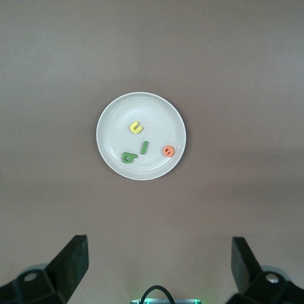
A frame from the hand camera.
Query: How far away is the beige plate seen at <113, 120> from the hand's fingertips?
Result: 42.9 centimeters
